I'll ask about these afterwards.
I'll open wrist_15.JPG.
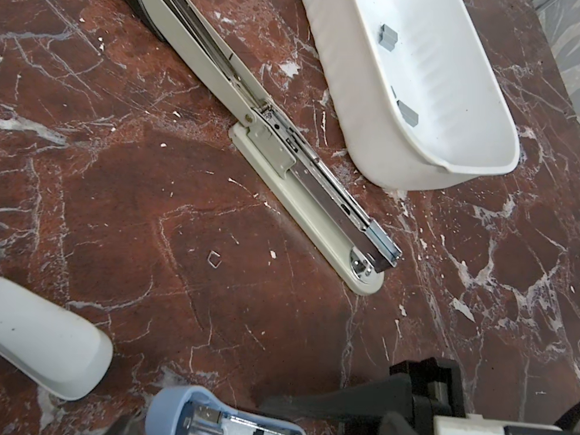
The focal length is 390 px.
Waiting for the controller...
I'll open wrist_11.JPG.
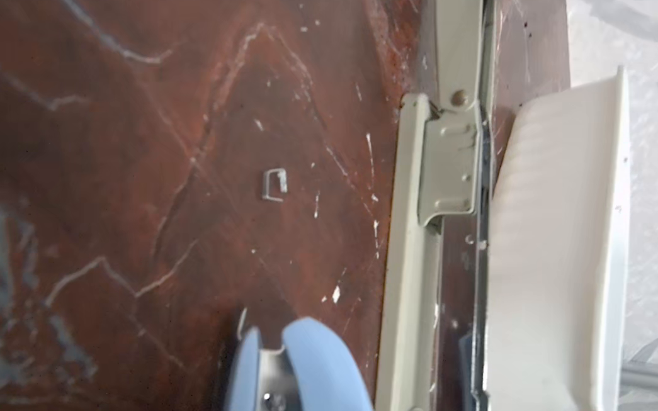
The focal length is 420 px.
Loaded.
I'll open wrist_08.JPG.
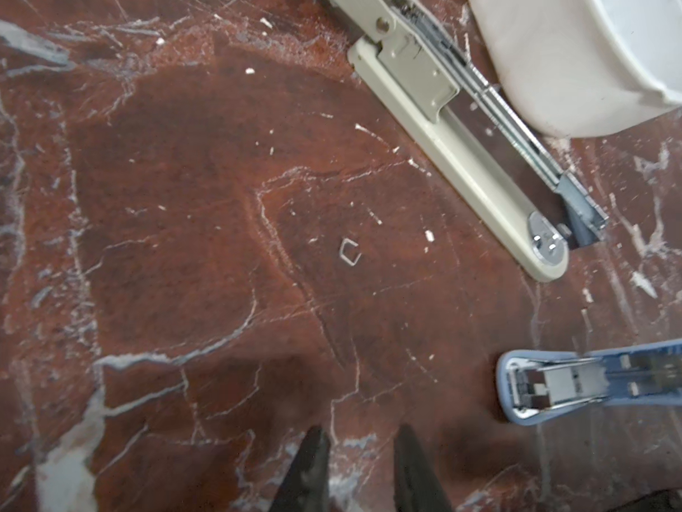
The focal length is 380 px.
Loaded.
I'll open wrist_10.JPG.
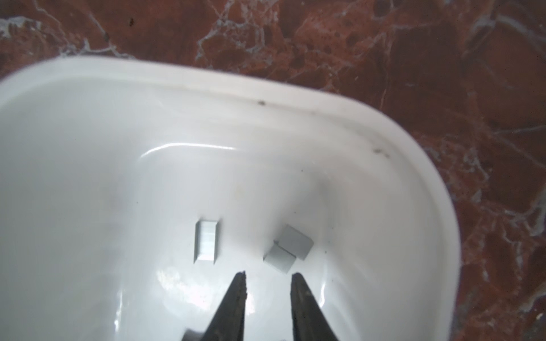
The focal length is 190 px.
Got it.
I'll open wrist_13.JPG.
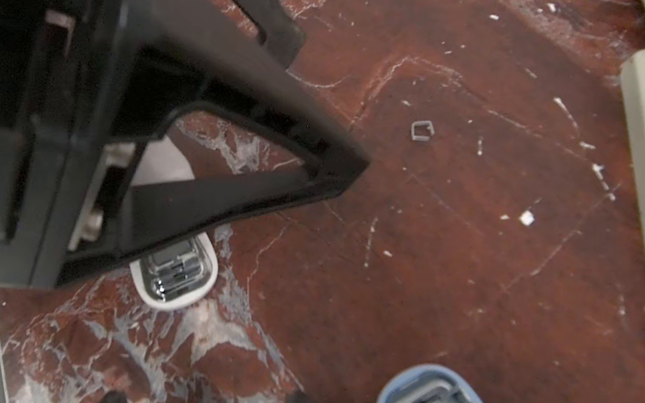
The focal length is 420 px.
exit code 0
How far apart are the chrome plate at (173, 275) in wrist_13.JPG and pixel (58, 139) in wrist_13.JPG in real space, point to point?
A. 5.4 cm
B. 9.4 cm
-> B.
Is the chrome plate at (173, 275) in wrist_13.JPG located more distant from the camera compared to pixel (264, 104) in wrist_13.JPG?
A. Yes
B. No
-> A.
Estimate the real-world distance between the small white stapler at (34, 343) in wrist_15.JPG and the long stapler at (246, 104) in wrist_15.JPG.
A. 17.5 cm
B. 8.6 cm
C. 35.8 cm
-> A.
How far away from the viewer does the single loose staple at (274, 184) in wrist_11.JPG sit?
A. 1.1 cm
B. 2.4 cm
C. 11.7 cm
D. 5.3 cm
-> C.
